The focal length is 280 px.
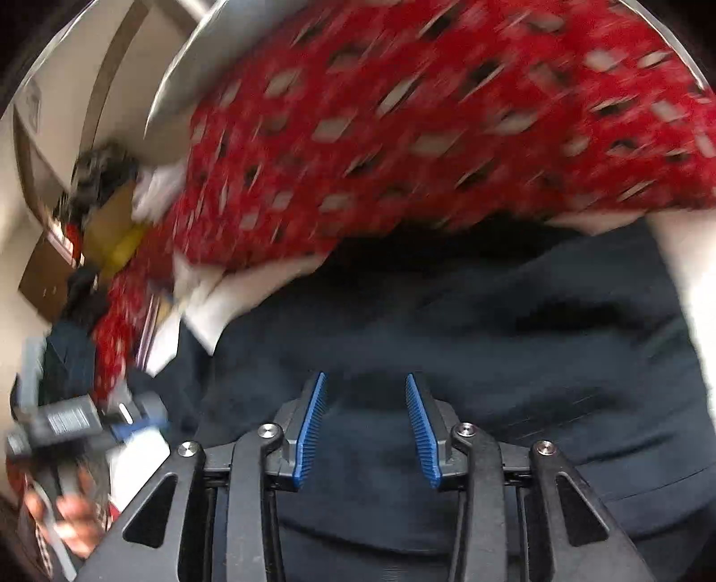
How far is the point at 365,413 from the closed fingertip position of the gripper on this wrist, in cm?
5.7

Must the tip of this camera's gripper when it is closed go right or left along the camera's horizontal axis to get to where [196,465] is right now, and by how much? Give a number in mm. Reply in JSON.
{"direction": "left", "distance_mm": 49}

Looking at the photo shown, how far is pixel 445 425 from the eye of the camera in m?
0.08

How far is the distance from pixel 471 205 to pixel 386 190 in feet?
0.33

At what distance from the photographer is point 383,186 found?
30.2cm

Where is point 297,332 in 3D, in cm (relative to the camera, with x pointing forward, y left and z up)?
(24.7, 6.1, -2.5)

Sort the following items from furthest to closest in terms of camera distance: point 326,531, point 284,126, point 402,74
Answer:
point 284,126 > point 402,74 > point 326,531

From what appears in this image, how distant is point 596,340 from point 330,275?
238 mm

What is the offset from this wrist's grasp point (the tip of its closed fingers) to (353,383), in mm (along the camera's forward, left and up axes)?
(62, 8, -19)

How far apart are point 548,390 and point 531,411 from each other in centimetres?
1.6

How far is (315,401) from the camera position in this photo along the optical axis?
0.325 ft

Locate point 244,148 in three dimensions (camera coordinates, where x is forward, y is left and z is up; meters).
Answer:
(0.290, 0.154, 0.203)

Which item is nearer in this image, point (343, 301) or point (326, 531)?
point (326, 531)

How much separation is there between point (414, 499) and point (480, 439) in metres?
0.09

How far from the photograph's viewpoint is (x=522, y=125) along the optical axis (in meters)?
0.19

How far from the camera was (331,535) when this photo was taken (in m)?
0.13

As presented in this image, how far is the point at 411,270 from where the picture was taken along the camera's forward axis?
0.750 ft

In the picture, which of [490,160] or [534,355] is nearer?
[534,355]

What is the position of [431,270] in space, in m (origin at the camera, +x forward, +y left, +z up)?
(0.218, -0.055, 0.029)

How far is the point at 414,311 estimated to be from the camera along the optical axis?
20.0 cm

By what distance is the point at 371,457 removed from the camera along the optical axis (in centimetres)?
15.3

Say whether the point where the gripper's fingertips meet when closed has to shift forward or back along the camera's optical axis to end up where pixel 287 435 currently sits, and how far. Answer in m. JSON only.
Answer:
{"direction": "back", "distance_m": 0.052}

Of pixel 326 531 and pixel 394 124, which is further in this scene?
pixel 394 124

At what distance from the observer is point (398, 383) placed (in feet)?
0.57

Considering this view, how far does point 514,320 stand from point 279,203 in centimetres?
33.2

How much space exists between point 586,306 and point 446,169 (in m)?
0.21

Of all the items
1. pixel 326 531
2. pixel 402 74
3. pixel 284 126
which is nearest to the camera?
pixel 326 531
